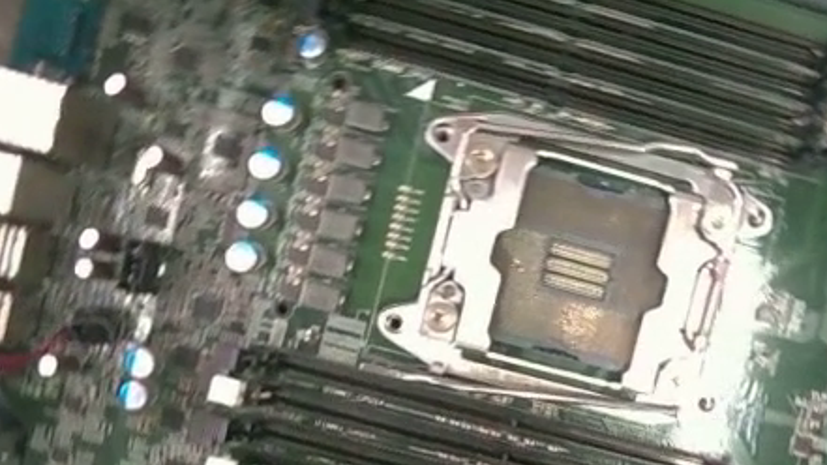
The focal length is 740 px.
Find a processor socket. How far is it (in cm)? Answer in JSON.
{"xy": [580, 257], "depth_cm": 21.2}
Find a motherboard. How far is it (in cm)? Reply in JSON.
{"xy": [488, 231], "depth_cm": 20.5}
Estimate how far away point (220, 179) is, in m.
0.211
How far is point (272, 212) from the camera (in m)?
0.209
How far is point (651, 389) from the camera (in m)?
0.212
